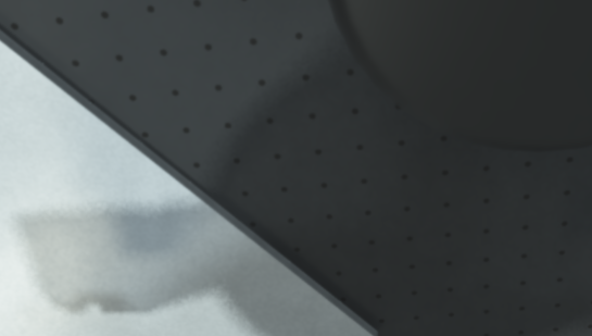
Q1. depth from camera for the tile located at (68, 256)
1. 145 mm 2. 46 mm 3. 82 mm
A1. 1. 145 mm

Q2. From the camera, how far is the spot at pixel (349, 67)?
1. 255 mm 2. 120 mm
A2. 2. 120 mm

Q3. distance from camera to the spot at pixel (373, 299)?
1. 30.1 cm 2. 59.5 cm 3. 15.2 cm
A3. 3. 15.2 cm

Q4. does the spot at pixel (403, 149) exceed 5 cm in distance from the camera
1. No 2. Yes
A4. 2. Yes

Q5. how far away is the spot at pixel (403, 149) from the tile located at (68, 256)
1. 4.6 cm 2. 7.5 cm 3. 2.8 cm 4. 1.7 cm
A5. 2. 7.5 cm

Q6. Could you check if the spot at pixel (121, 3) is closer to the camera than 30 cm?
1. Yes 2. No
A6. 1. Yes

